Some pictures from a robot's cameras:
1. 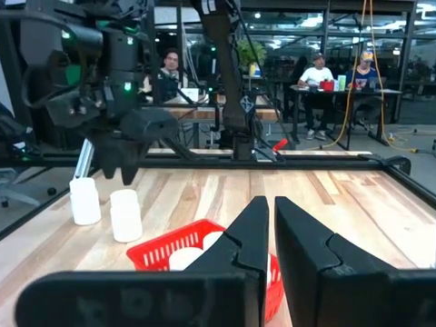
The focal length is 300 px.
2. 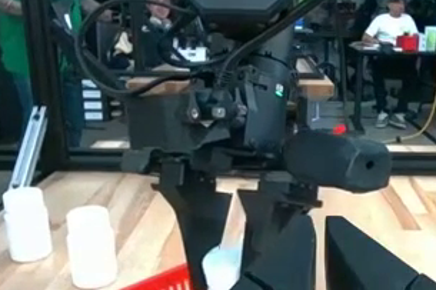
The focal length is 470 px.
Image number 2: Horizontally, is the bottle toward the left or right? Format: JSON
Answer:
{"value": "left"}
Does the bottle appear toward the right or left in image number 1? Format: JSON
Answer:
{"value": "left"}
